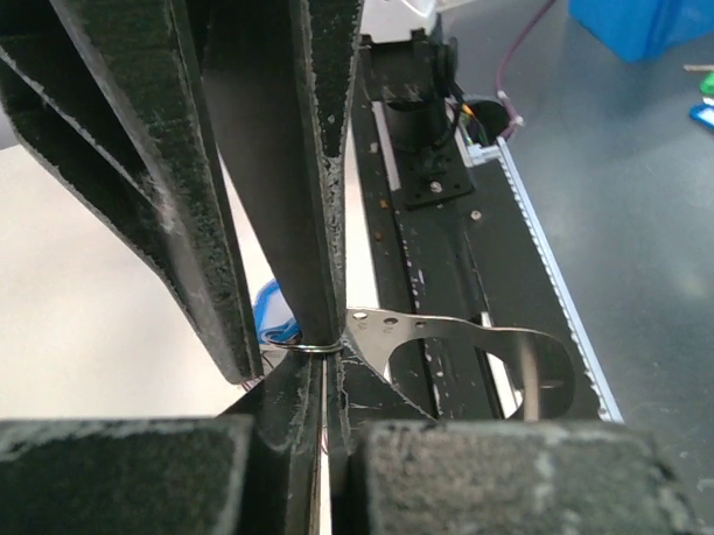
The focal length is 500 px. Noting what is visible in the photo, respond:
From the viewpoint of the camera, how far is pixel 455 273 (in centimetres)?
47.1

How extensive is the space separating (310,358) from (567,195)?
448 mm

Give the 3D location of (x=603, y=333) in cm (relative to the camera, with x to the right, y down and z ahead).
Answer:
(19.7, 5.3, 40.9)

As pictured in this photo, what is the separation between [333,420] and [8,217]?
2.610 feet

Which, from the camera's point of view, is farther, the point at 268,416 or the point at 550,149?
the point at 550,149

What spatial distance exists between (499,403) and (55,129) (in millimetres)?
368

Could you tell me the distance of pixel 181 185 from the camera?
0.257 feet

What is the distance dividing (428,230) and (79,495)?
19.15 inches

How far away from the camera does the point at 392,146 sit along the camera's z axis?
1.885 ft

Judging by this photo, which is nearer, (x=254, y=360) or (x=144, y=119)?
(x=144, y=119)

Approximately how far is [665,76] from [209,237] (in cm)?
62.0

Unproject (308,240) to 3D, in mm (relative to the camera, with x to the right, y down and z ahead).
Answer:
(-11, -6, 108)

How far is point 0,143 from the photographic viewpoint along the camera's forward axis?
0.865 meters

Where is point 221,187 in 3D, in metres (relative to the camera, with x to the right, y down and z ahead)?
(-0.023, -0.013, 0.083)

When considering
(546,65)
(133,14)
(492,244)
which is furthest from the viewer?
(546,65)

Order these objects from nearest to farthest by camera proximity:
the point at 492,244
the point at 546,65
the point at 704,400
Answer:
the point at 704,400, the point at 492,244, the point at 546,65

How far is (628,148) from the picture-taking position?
510 mm

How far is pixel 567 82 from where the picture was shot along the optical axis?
0.582m

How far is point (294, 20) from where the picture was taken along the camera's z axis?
0.282ft

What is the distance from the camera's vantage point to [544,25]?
0.647m

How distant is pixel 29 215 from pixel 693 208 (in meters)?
0.793

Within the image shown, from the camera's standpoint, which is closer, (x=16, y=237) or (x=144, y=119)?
(x=144, y=119)

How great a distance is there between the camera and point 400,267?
0.496m
